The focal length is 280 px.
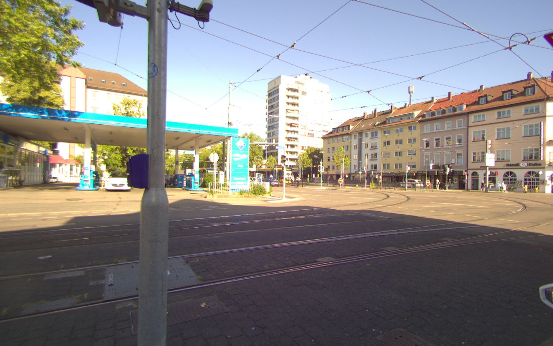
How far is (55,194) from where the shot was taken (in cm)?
1589

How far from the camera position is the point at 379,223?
8249 mm

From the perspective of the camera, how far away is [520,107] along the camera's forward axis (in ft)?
157

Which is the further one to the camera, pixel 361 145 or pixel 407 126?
pixel 361 145

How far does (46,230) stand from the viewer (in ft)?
21.5

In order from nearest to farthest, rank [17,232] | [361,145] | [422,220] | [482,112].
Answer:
[17,232] → [422,220] → [482,112] → [361,145]

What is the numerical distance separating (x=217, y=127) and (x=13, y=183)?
1542cm

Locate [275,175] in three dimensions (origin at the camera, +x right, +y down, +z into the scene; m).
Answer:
(-0.59, 0.08, 50.84)

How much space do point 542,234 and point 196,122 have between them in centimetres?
2096

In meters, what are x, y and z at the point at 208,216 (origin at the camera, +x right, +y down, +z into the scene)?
(-2.29, 1.29, 9.27)

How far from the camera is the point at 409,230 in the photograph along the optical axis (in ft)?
23.9

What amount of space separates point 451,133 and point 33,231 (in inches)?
2588

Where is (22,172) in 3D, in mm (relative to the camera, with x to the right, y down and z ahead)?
(-24186, -243, 26763)

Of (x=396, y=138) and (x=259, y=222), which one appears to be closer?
(x=259, y=222)

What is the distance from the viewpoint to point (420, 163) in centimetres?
6297

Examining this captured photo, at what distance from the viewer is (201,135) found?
26.0 meters

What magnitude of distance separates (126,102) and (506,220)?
57.1 meters

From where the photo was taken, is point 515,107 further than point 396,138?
No

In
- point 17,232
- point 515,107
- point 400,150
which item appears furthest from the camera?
point 400,150

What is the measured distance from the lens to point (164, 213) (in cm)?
1032

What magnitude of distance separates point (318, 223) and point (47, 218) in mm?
8497

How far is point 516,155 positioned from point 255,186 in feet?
167

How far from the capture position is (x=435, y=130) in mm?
60037
